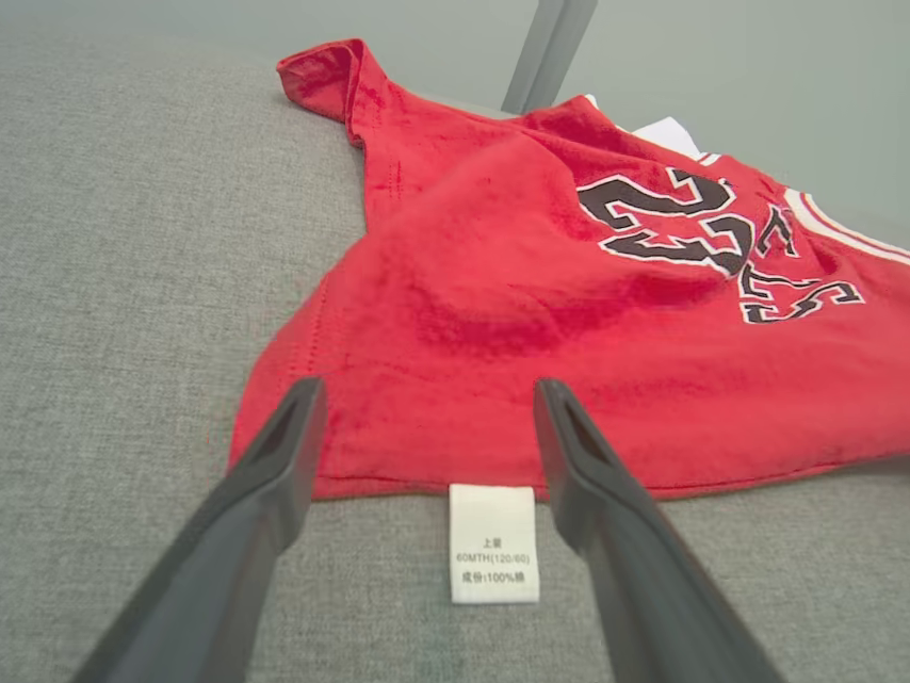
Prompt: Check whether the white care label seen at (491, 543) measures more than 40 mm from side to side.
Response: no

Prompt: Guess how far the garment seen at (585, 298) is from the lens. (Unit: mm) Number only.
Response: 204

